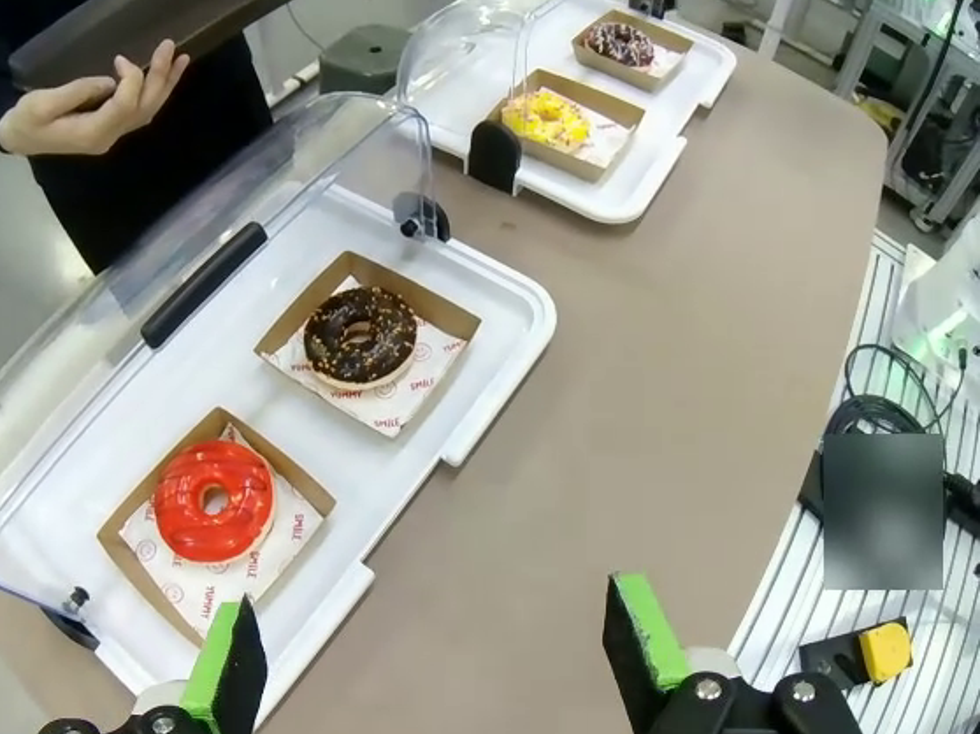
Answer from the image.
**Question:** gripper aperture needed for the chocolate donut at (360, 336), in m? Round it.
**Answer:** About 0.09 m.

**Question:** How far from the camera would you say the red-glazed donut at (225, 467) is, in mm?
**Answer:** About 450 mm.

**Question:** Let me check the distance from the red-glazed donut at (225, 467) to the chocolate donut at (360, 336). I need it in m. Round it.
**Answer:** About 0.15 m.

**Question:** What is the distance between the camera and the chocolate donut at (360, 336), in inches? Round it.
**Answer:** About 20 in.

